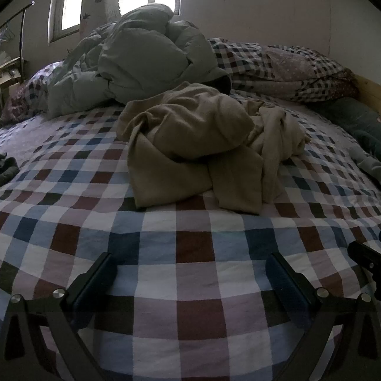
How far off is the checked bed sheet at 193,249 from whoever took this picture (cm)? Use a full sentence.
The checked bed sheet at 193,249 has a depth from the camera of 11.2 centimetres.
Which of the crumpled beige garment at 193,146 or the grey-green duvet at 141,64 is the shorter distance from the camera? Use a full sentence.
Checking the crumpled beige garment at 193,146 against the grey-green duvet at 141,64, the one with less depth is the crumpled beige garment.
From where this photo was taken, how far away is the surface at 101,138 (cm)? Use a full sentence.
The distance between the lens and the surface at 101,138 is 26.8 centimetres.
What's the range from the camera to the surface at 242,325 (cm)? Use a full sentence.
The surface at 242,325 appears at a camera distance of 7.2 centimetres.
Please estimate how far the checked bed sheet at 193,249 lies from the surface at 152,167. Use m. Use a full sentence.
Between the checked bed sheet at 193,249 and the surface at 152,167, the distance is 0.078 metres.
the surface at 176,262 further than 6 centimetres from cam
yep
